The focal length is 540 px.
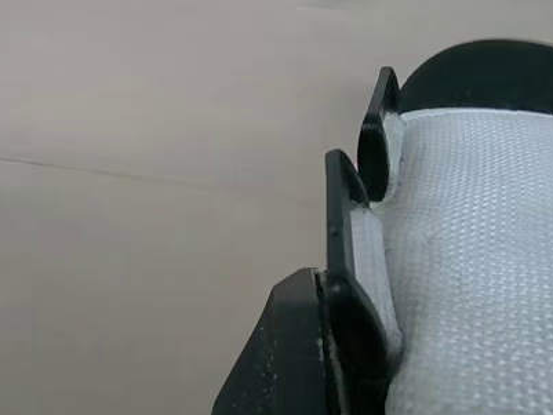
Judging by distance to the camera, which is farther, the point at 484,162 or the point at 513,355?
the point at 484,162

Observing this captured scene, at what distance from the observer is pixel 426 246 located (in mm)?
75

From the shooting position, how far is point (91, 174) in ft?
0.55

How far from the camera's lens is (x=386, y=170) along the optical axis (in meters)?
0.10

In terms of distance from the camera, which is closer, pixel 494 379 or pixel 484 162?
pixel 494 379

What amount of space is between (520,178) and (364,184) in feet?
0.09

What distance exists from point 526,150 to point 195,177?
9.3 cm

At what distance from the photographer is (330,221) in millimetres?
76

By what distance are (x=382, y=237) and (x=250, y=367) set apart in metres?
0.03

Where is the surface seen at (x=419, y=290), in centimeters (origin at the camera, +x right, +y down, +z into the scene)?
(1.8, 1.1, 6.8)

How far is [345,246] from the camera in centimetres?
7.1

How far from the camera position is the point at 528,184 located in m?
0.09

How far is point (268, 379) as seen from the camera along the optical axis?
0.06 meters

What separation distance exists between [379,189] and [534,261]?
30mm

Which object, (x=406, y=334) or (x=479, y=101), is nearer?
(x=406, y=334)

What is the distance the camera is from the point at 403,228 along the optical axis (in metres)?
0.08

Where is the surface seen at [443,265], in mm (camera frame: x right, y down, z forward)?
(22, 8, 71)

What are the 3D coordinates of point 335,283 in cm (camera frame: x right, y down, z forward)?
(0.7, 0.9, 6.5)

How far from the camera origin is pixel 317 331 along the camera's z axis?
0.213ft

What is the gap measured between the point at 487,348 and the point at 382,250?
2.2 cm
